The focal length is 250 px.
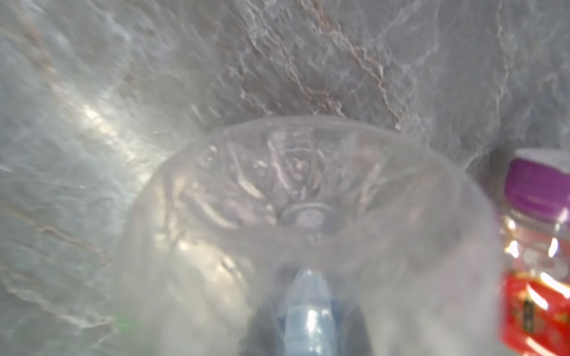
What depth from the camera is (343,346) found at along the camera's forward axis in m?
0.12

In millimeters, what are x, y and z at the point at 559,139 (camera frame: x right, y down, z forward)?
(135, -18, 112)

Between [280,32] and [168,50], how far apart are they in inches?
1.41

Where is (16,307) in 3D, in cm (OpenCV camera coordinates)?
(-10.6, 4.8, 10.9)

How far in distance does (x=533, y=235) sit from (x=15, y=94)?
0.18 m

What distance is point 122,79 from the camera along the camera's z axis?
0.266 feet

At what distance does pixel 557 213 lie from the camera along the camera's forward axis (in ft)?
0.27

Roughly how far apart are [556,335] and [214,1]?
0.521 ft

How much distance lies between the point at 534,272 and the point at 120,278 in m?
0.16

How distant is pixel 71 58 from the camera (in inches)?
3.05

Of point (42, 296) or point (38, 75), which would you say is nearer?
point (38, 75)

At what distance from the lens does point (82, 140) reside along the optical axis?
87 mm

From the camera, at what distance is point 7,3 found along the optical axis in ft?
0.23

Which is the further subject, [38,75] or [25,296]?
[25,296]

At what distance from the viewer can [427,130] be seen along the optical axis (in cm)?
10.1

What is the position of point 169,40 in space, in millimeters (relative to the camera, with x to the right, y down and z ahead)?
(-35, -40, 78)

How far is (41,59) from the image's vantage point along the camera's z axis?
7.7 centimetres

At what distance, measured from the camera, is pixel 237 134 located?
0.09 m
